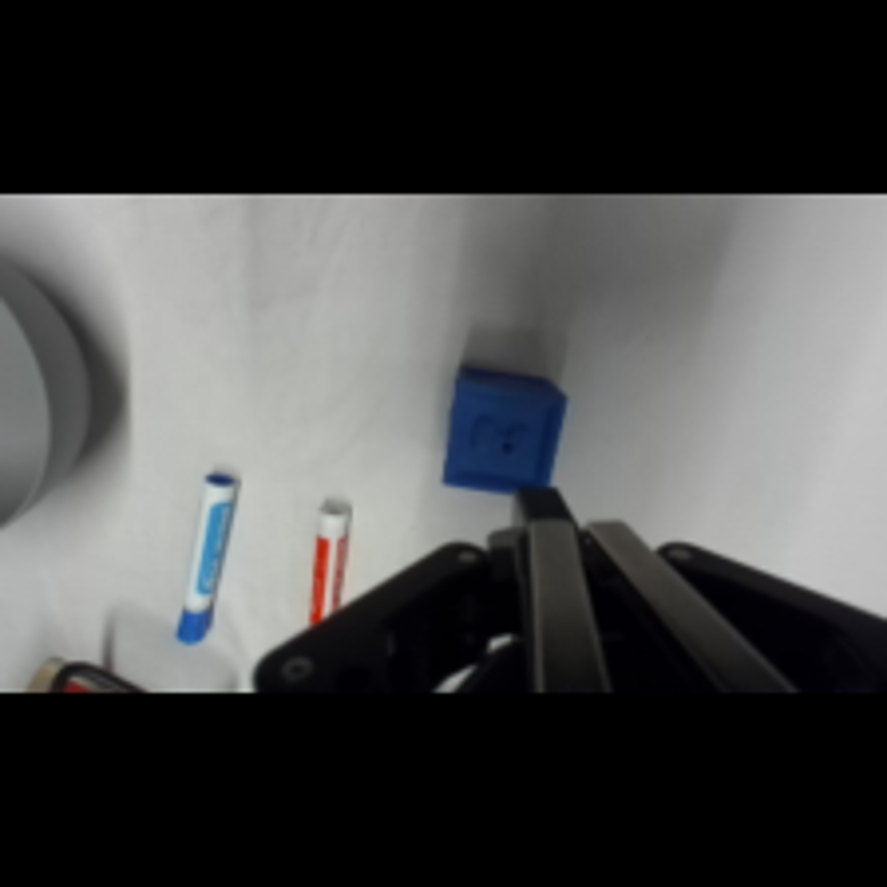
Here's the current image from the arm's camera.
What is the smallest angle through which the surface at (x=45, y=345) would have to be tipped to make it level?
73 degrees.
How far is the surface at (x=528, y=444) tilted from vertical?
89 degrees.
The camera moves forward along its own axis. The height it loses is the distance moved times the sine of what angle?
75 degrees.
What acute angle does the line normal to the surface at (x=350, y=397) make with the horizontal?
90 degrees.
